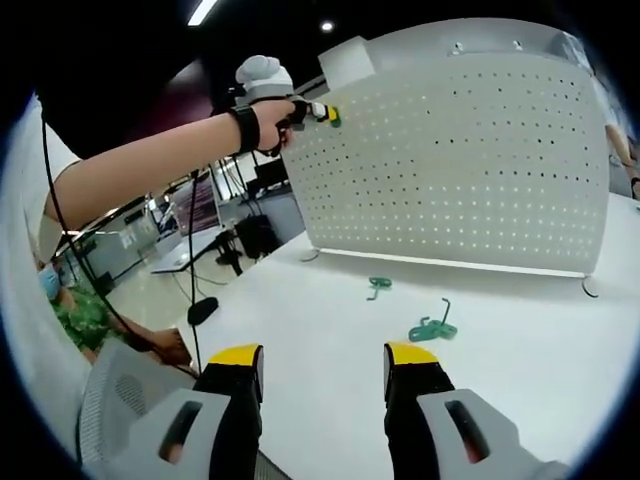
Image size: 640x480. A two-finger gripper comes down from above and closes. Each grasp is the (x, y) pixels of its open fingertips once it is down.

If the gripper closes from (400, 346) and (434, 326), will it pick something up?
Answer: No

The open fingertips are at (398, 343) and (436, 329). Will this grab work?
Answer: No

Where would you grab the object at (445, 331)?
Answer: [[412, 326], [459, 321]]

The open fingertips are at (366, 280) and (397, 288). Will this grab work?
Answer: Yes

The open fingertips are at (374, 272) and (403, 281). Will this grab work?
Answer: No

